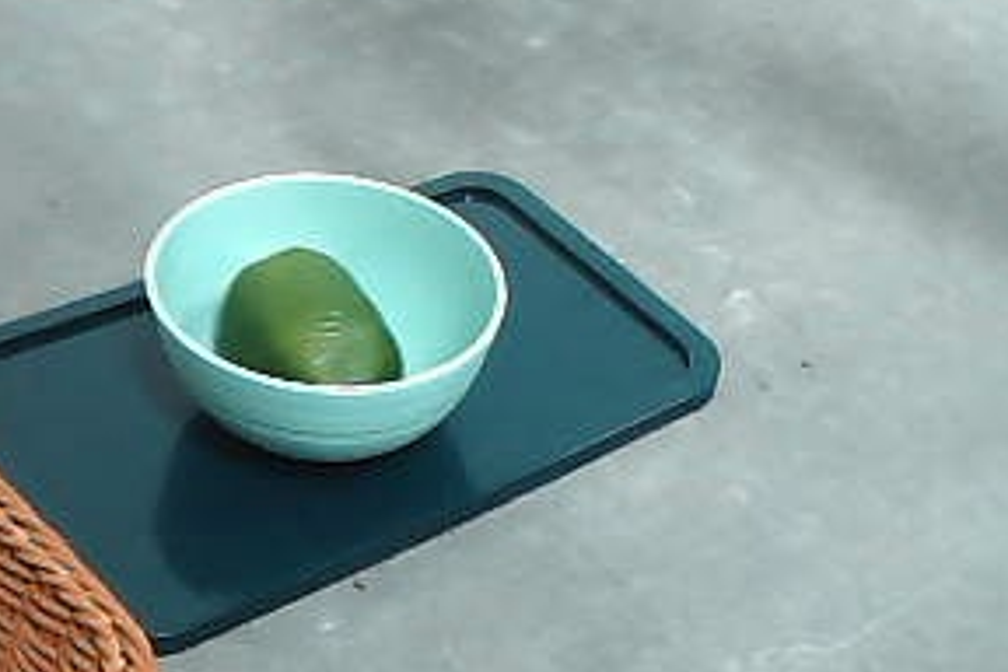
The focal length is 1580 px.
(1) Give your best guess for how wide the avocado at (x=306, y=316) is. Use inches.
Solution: 2.1
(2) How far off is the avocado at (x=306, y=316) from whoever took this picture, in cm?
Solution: 52.8
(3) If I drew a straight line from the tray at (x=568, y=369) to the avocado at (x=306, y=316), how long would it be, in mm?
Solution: 119
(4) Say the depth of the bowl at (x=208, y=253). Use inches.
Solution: 21.8
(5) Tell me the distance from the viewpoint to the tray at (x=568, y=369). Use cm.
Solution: 60.4
